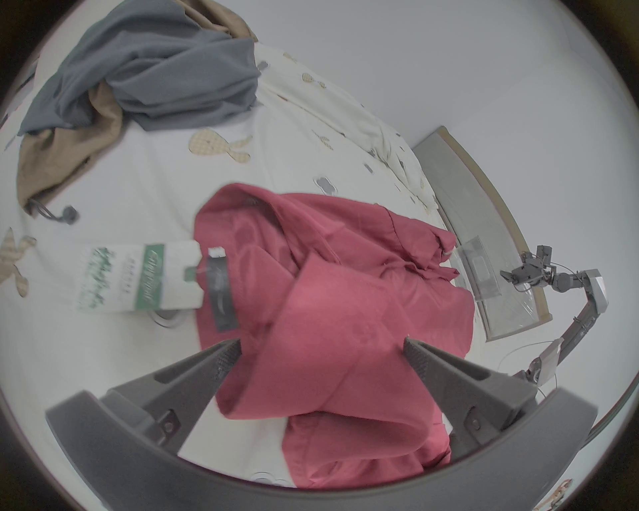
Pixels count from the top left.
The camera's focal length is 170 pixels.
<question>Can you tell how far the spot at (x=441, y=171) is from the camera?</question>
<answer>100.6 cm</answer>
<question>Guess how far the spot at (x=368, y=201) is from the lens.</question>
<answer>33.7 cm</answer>
<question>What's the depth of the spot at (x=181, y=304) in this frame?</question>
<answer>9.4 cm</answer>
<question>What is the distance between the camera and the spot at (x=272, y=176)?</question>
<answer>19.4 cm</answer>
<question>What's the distance from my viewpoint to the spot at (x=443, y=204)?</question>
<answer>101.0 cm</answer>
